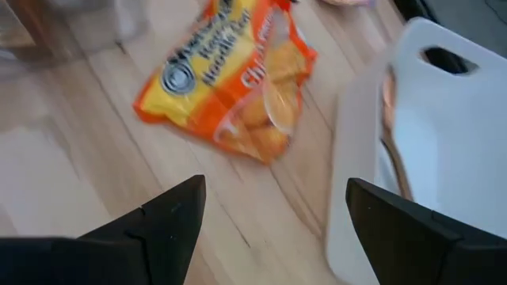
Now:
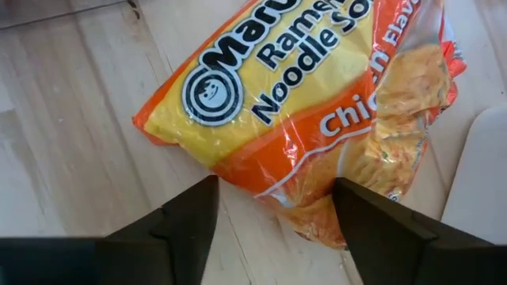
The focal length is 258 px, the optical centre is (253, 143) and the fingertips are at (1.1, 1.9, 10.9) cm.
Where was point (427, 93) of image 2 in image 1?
[291, 65]
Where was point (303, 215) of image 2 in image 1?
[247, 139]
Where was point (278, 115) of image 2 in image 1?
[216, 81]
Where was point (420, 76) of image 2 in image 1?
[285, 57]
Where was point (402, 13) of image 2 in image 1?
[266, 25]
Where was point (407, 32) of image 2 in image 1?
[272, 35]
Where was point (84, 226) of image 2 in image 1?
[108, 186]
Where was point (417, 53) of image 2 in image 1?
[281, 46]
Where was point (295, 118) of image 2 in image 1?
[225, 81]
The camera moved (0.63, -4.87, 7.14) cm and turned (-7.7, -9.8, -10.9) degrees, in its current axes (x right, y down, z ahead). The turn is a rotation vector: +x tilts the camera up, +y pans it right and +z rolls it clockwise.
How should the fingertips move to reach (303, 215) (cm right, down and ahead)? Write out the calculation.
Match in image 1: (247, 139)
Lens distortion: small
Without the rotation = (247, 139) rotated by (7.7, 9.8, 10.9) degrees = (296, 107)
Disparity in y = 107 - 215 = -108 px
Pixels from centre = 107 - 143 = -36 px
Depth = (focal length * move down - pixels from centre * move ahead) / disparity = (258 * (-4.87) - (-36) * 7.14) / (-108) = (-1256.46 - (-257.04)) / (-108) = -999.42 / (-108) = 9.3 cm
Right of the camera = (x - centre x) * depth / focal length = (303 - 253) * 9.3 / 258 = 1.8 cm
Down from the camera = (y - centre y) * depth / focal length = (215 - 143) * 9.3 / 258 = 2.6 cm
Offset = (right, down, depth) - fingertips = (1.8, 2.6, 9.3) - (1.1, 1.9, 10.9) = (0.7, 0.7, -1.6) cm
Between the fingers? yes
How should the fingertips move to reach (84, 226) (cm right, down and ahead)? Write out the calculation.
Match in image 1: (108, 186)
Lens distortion: small
Without the rotation = (108, 186) rotated by (7.7, 9.8, 10.9) degrees = (160, 127)
Disparity in y = 127 - 226 = -99 px
Pixels from centre = 127 - 143 = -16 px
Depth = (focal length * move down - pixels from centre * move ahead) / disparity = (258 * (-4.87) - (-16) * 7.14) / (-99) = (-1256.46 - (-114.24)) / (-99) = -1142.22 / (-99) = 11.5 cm
Right of the camera = (x - centre x) * depth / focal length = (84 - 253) * 11.5 / 258 = -7.5 cm
Down from the camera = (y - centre y) * depth / focal length = (226 - 143) * 11.5 / 258 = 3.7 cm
Offset = (right, down, depth) - fingertips = (-7.5, 3.7, 11.5) - (1.1, 1.9, 10.9) = (-8.6, 1.8, 0.6) cm
Between the fingers? no
